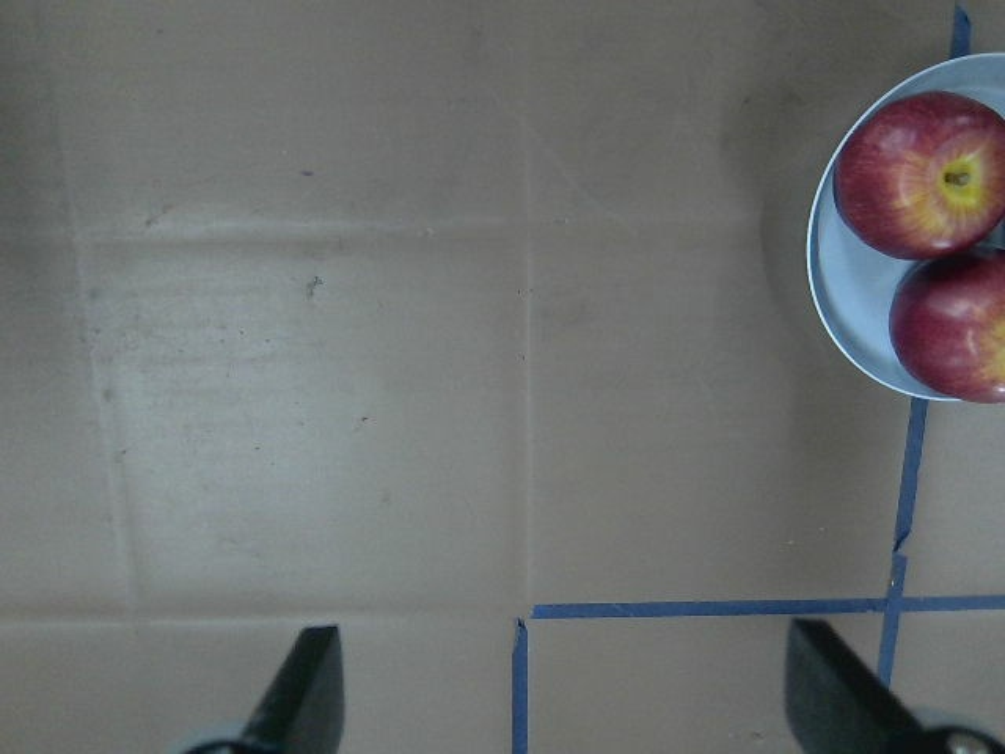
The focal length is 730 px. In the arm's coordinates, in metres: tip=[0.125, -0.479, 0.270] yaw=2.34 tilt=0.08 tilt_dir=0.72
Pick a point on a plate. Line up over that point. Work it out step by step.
Plate: at (840, 299)
Spot straight below the gripper: (529, 396)
Gap right in the picture: about 0.175 m
Gap up in the picture: about 0.054 m
Picture right, in the arm's axes = (cos(yaw), sin(yaw)) = (cos(2.34), sin(2.34)) = (-0.696, 0.718)
Picture up, in the arm's axes = (-sin(yaw), cos(yaw)) = (-0.718, -0.696)
Move = gap right * picture right + gap up * picture up = 0.175 * (-0.696, 0.718) + 0.054 * (-0.718, -0.696) = (-0.161, 0.088) m
Goal = tip + move = (0.125, -0.479) + (-0.161, 0.088) = (-0.036, -0.391) m
Distance to move = sqrt((-0.161)^2 + 0.088^2) = 0.183 m
Lined up to begin with (within 0.02 m)? 0.183 >= 0.02, so no
